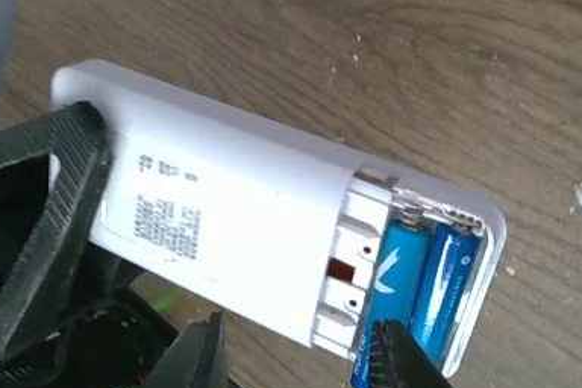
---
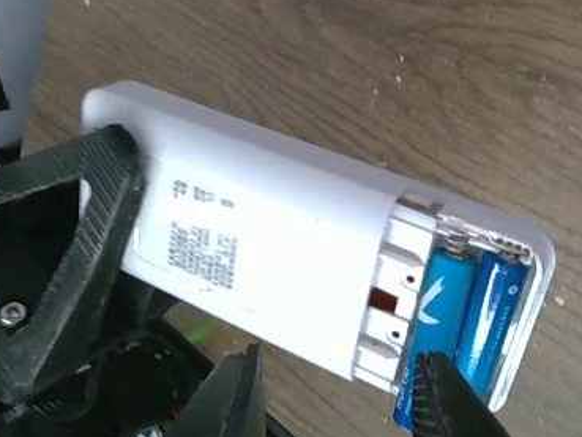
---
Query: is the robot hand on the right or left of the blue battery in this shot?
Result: Left
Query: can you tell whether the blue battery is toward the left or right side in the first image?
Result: Right
